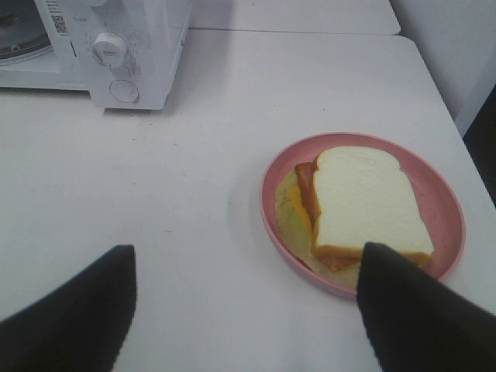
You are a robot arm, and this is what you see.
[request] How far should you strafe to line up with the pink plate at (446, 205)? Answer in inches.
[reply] Right 8.6 in
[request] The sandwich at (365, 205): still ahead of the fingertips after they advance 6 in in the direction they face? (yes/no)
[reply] Yes
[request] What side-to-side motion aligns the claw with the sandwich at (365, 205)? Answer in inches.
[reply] Right 4.7 in
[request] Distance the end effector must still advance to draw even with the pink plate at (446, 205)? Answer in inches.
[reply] 10.6 in
